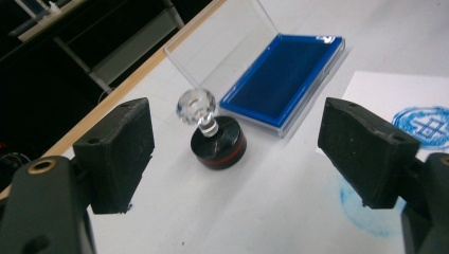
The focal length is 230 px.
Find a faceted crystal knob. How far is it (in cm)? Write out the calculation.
Position in the image: (195, 108)
Opposite edges: (178, 115), (213, 111)
Size in pixels = √((213 − 178)² + (115 − 111)²) = 35 px
True size ≈ 2.9 cm
Depth = focal length × true size / size in pixels = 230 × 2.9 / 35 = 19.1 cm
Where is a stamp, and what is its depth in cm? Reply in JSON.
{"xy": [423, 122], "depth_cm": 17.7}
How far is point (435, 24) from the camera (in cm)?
23.1
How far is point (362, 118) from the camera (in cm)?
8.3
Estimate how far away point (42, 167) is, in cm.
6.7
